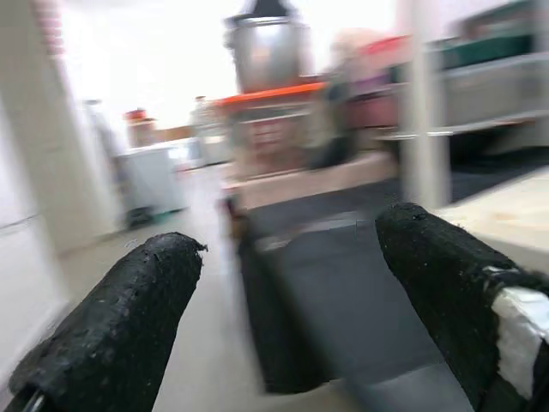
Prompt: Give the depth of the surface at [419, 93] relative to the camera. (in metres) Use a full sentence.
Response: From where the picture was taken, the surface at [419, 93] is about 0.410 metres away.

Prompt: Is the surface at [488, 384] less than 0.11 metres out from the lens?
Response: Yes.

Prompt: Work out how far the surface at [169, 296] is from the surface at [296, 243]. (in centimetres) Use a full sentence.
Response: The real-world distance between the surface at [169, 296] and the surface at [296, 243] is approximately 45.5 centimetres.

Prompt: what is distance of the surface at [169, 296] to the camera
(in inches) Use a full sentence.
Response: The z-distance from the camera to the surface at [169, 296] is 3.2 inches.

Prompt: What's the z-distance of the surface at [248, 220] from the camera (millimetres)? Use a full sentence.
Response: The surface at [248, 220] is at a depth of 737 millimetres.

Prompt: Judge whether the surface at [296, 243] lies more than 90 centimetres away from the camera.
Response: No.

